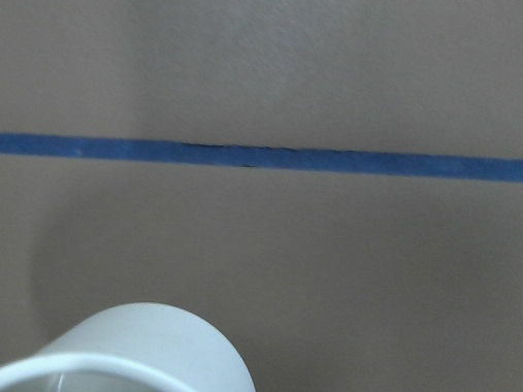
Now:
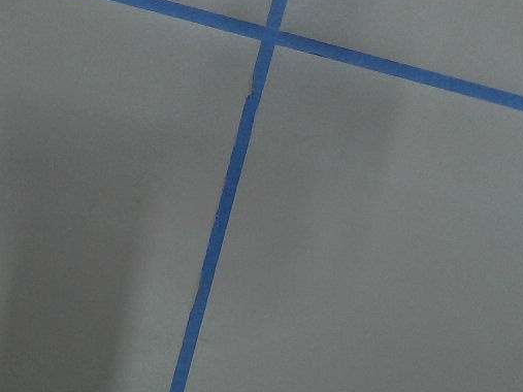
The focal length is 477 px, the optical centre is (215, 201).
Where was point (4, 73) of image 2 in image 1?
[321, 328]
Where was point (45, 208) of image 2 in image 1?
out of view
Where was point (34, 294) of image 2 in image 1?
out of view
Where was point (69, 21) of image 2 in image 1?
[408, 225]
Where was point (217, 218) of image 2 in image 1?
out of view
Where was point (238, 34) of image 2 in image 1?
out of view
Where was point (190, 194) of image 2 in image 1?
out of view
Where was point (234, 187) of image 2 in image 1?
out of view
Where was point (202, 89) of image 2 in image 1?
out of view
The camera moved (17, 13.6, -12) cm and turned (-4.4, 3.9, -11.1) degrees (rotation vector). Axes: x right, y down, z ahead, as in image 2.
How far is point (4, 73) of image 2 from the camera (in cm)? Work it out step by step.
In image 1: (321, 328)
Lens distortion: small
With the camera's turn undone = (321, 328) rotated by (4.4, -3.9, 11.1) degrees = (264, 303)
Shift in x = 264 - 4 = 260 px
Pixels from centre = 264 - 215 = 49 px
Depth = (focal length × move right - pixels from centre × move ahead) / shift = (477 × 17 - 49 × (-12)) / 260 = (8109 - (-588)) / 260 = 8697 / 260 = 33.5 cm
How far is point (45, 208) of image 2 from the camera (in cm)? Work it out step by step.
In image 1: out of view, so can't triangulate
Depth by eye ≈ 34.1 cm
